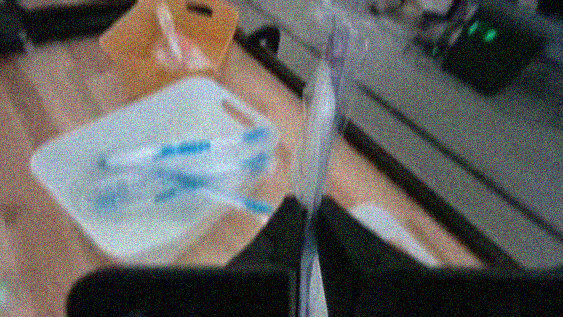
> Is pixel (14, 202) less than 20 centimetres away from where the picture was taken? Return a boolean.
false
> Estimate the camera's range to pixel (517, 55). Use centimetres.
210.2 centimetres
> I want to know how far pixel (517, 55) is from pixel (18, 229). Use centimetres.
283.8 centimetres
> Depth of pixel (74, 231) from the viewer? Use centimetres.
28.4 centimetres
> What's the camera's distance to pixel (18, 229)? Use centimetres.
27.5 centimetres
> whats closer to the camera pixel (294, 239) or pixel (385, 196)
pixel (294, 239)
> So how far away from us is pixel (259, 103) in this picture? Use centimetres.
45.9 centimetres
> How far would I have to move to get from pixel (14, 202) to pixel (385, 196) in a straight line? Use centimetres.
42.5 centimetres
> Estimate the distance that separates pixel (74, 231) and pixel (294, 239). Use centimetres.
30.4 centimetres
